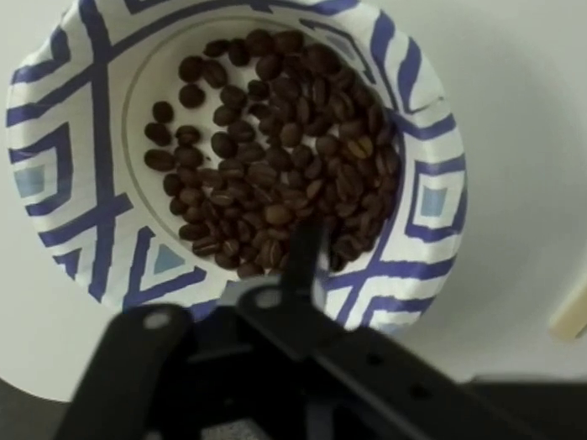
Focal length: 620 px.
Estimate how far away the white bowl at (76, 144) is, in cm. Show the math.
Physical span ≈ 14.0 cm
Opposite edges: (7, 106), (463, 145)
Apparent span = √((463 - 7)² + (145 - 106)²) = 458 px
Depth = focal length × physical span / apparent span = 620 × 14.0 / 458 = 19.0 cm
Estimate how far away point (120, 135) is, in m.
0.219
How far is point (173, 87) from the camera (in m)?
0.216
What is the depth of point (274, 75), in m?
0.207
